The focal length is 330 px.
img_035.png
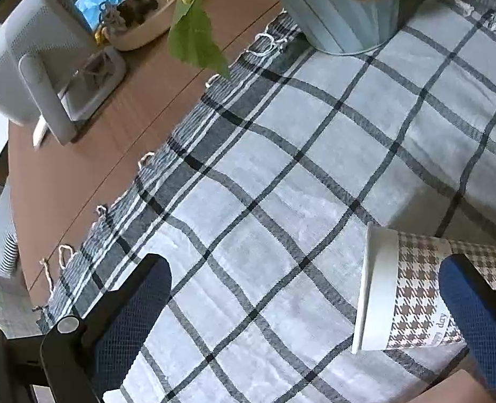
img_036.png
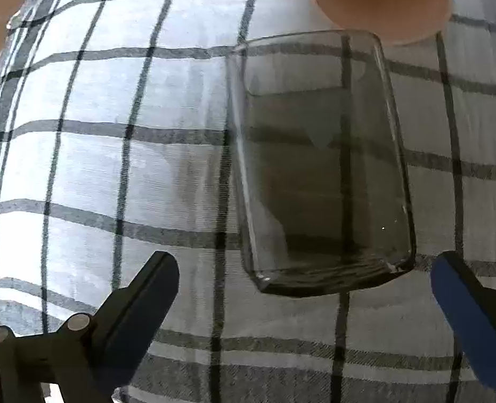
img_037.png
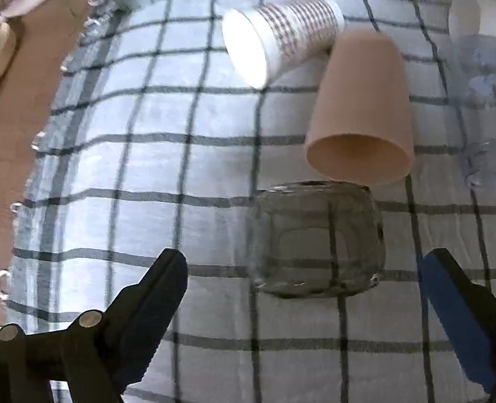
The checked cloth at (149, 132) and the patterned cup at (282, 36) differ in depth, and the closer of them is the patterned cup.
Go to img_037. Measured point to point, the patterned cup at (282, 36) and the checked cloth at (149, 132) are 144 millimetres apart.
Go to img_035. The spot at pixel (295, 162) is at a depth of 253 millimetres.
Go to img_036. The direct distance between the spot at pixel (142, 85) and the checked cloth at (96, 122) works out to 37 millimetres.
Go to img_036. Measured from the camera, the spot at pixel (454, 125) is 148 millimetres away.
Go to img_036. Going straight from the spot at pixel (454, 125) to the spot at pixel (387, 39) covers 63 millimetres.
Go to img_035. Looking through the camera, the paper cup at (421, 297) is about 130 millimetres away.
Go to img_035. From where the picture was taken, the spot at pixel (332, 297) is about 208 millimetres away.
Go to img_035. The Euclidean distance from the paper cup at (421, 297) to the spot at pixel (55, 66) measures 436 millimetres.
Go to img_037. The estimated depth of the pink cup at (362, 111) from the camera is 183 millimetres.
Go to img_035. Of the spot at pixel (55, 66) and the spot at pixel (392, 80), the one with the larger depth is the spot at pixel (55, 66).
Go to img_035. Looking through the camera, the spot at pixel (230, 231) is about 256 millimetres away.
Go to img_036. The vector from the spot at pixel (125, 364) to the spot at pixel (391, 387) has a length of 131 millimetres.
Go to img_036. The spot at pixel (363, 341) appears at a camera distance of 143 millimetres.
